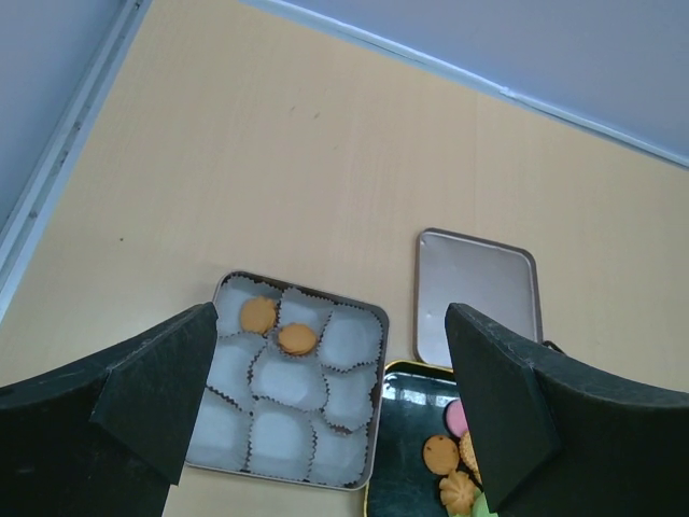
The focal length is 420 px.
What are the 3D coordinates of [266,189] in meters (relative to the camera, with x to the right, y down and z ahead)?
(-0.100, -0.092, 0.517)

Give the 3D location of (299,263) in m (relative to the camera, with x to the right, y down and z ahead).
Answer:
(-0.056, -0.001, 0.497)

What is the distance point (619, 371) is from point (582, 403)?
25.20 inches

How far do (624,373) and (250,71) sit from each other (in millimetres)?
669

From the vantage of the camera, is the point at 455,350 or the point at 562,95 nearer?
the point at 455,350

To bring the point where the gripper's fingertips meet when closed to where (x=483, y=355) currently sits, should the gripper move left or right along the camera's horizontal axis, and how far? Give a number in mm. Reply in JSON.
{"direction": "right", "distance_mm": 42}

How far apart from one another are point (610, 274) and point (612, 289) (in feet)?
0.083

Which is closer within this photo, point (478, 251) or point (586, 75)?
point (478, 251)

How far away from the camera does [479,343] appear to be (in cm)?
11.4

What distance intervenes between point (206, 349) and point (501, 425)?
0.092 m

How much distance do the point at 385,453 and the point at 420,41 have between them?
61.4cm

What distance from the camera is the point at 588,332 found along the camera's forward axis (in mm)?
593

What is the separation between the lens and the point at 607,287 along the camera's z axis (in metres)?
0.635

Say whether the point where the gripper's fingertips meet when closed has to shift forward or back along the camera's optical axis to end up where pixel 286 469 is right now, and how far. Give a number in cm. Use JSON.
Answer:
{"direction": "forward", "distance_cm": 24.9}

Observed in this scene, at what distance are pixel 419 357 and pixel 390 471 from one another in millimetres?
128

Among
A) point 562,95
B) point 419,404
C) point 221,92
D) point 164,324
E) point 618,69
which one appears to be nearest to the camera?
point 164,324

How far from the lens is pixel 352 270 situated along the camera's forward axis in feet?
1.687

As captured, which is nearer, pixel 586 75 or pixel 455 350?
pixel 455 350

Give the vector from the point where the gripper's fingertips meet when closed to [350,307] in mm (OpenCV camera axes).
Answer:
(9, 31, 318)

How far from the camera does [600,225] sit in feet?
2.221

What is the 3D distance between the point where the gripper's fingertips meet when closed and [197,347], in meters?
0.046

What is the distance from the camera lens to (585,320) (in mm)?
598

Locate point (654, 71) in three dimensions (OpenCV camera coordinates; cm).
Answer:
(49.4, -31.1, 67.2)

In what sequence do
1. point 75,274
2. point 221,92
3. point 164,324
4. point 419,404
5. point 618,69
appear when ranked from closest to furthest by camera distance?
1. point 164,324
2. point 75,274
3. point 419,404
4. point 221,92
5. point 618,69

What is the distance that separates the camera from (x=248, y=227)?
0.493 m

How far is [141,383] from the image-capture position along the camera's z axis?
95mm

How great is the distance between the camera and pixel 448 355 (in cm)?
51.1
